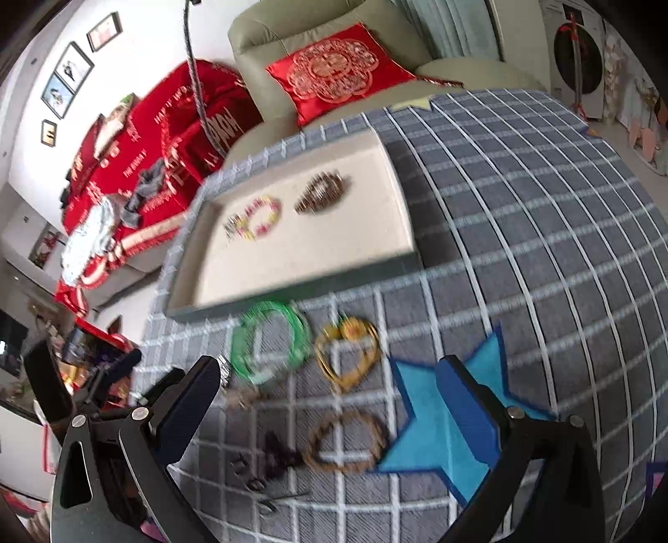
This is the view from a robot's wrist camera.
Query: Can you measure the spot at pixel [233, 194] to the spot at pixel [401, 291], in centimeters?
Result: about 30.5 centimeters
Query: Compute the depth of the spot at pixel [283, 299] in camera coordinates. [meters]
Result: about 0.229 meters
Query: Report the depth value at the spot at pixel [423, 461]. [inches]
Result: about 5.2 inches
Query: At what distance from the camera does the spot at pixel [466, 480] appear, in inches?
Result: about 4.4 inches
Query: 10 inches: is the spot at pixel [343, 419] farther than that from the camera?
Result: nope
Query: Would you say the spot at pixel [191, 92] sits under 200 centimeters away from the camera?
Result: yep
